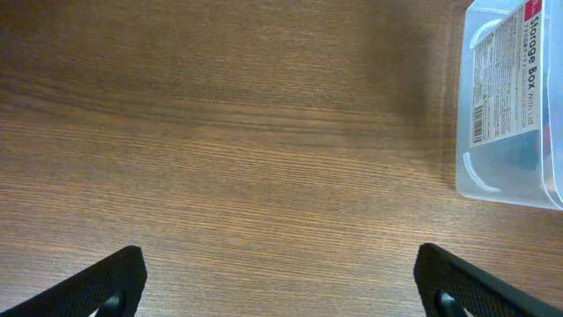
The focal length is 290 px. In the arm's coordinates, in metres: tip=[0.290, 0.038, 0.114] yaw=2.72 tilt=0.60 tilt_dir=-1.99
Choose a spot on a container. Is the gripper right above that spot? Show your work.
Container: pixel (508, 150)
Spot straight below the gripper: (280, 226)
Gap right in the image ≈ 0.133 m
Gap up in the image ≈ 0.050 m
Image right, in the arm's axes = (cos(yaw), sin(yaw)) = (cos(2.72), sin(2.72)) = (-0.912, 0.409)
Image up, in the arm's axes = (-sin(yaw), cos(yaw)) = (-0.409, -0.912)
Move = gap right × image right + gap up × image up = 0.133 × (-0.912, 0.409) + 0.050 × (-0.409, -0.912) = (-0.142, 0.009) m
New position = tip + move = (0.290, 0.038) + (-0.142, 0.009) = (0.148, 0.047) m
Distance to move = √((-0.142)² + 0.009²) = 0.142 m
Lined up (within 0.02 m)? 0.142 ≥ 0.02, so no
